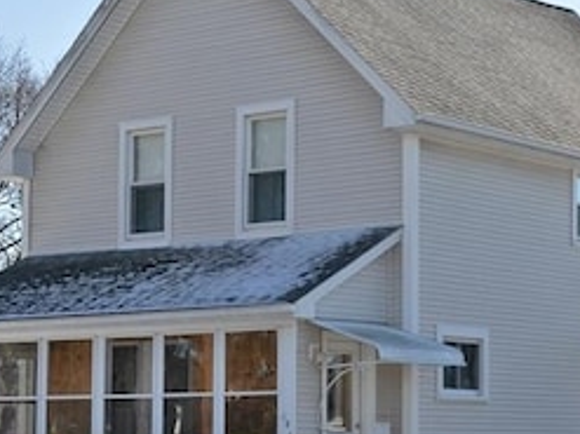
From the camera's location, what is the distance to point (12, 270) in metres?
26.5

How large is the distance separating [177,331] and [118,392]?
1.47 meters

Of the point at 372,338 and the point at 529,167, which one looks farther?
the point at 529,167

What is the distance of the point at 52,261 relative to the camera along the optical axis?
26.3 meters

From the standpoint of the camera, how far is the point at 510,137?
23675 mm

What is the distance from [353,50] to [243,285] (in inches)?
132

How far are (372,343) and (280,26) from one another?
5352 mm

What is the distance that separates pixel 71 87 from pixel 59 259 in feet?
8.19

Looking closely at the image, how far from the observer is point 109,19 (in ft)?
85.3

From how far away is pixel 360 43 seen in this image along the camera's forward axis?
23371 millimetres

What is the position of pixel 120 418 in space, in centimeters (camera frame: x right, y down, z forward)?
(-217, 260, 2339)

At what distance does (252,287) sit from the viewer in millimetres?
21966

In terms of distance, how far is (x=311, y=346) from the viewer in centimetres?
2176

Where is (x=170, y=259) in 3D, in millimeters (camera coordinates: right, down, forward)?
(-1610, 571, 24482)

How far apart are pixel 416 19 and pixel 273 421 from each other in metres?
7.30

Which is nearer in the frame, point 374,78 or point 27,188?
point 374,78

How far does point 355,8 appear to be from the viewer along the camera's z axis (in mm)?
24872

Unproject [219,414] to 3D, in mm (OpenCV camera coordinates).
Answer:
(-861, 2418, 22168)

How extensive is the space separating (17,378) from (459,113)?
6.95 metres

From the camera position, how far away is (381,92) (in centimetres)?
2268
